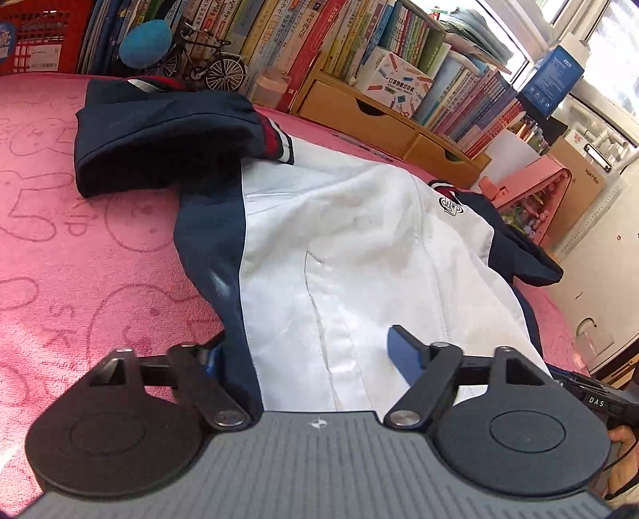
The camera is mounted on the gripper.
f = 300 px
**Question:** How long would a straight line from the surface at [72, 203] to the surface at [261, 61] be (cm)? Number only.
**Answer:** 38.1

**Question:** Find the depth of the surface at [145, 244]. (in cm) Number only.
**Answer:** 17.0

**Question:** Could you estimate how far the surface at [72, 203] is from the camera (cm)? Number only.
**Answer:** 15.5

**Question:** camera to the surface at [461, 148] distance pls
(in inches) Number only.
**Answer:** 25.3

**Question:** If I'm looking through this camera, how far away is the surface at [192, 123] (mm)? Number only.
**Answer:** 180

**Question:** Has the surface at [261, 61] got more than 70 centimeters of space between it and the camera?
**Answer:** Nope

